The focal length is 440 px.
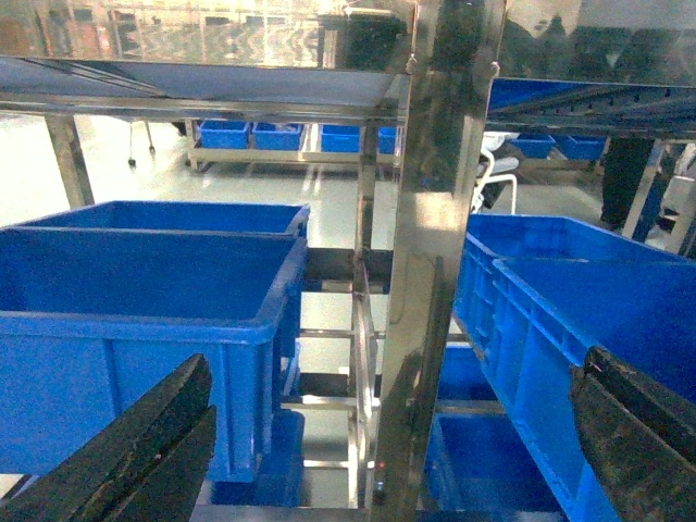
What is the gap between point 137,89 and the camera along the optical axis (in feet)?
1.387

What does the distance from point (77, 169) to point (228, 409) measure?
852 mm

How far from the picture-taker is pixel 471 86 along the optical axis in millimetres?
196

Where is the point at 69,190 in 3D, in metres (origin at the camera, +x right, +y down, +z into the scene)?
(-0.649, -0.180, 0.977)

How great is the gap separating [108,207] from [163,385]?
1.073 m

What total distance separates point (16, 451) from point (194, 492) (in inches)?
17.74

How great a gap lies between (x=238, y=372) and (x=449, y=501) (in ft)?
1.788

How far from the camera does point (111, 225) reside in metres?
0.995

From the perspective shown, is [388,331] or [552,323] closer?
[388,331]

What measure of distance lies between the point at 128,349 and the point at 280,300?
0.444ft

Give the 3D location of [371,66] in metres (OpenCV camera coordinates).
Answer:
(0.006, -0.094, 0.202)

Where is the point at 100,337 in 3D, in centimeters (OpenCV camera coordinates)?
(-21.1, 5.5, 35.8)

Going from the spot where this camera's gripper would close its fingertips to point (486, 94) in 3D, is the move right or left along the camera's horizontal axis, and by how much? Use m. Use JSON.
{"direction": "right", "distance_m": 0.049}

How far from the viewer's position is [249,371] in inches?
15.17

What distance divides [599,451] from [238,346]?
0.323 meters

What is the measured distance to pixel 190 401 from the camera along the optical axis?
0.090m

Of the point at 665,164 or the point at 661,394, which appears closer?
the point at 661,394

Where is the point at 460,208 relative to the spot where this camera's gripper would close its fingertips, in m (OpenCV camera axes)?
(0.044, -0.055, 0.128)

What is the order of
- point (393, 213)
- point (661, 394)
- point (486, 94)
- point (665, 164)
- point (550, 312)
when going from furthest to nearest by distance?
1. point (665, 164)
2. point (550, 312)
3. point (393, 213)
4. point (486, 94)
5. point (661, 394)

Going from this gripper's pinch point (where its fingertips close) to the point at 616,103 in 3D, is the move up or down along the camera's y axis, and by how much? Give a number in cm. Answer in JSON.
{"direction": "up", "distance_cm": 17.7}

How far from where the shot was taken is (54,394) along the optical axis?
1.274 feet

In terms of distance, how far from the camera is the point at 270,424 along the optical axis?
0.443 meters

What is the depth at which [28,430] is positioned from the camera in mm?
403

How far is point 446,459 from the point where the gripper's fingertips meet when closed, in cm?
78.1

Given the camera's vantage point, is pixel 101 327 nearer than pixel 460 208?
No

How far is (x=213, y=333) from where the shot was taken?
0.358 meters

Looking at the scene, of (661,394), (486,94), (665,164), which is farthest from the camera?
(665,164)
